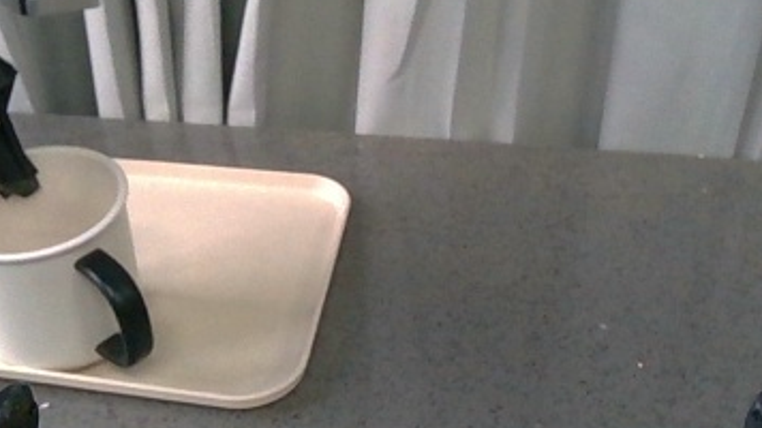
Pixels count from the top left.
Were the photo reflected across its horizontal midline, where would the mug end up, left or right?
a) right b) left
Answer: b)
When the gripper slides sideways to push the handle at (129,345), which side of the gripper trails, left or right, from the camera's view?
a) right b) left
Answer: a)
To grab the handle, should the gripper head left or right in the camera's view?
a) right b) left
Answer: b)
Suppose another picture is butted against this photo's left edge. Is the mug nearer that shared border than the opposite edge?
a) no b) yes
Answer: b)
